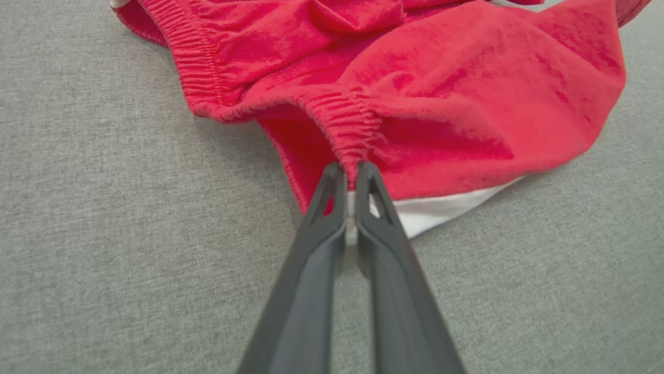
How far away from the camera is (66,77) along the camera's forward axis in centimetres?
16.6

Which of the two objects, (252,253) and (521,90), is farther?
(521,90)

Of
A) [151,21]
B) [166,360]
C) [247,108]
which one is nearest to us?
[166,360]

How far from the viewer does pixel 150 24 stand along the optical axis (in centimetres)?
18.6

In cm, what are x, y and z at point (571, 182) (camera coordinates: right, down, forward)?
(13.9, -0.2, 19.7)

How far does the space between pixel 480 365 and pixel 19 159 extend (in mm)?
205

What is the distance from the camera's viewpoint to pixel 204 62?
16.0cm

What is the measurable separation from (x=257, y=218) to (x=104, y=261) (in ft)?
0.186

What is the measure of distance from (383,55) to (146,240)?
140mm

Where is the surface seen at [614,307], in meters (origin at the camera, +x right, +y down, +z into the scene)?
(0.138, 0.059, 0.170)

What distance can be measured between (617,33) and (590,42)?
1.9cm

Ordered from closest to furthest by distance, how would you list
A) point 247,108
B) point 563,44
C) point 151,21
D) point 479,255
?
point 247,108 → point 479,255 → point 151,21 → point 563,44

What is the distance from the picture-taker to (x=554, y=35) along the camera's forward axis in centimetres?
21.5

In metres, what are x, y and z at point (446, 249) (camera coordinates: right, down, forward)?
(0.052, 0.028, 0.161)

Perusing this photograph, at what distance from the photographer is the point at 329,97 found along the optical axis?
0.135 meters

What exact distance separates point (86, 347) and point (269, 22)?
0.152 m

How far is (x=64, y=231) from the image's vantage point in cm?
13.2

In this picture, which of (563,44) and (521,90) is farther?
(563,44)

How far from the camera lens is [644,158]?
0.731ft

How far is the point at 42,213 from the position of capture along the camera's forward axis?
5.25 inches

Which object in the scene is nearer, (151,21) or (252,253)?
(252,253)

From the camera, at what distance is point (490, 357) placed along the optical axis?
147mm
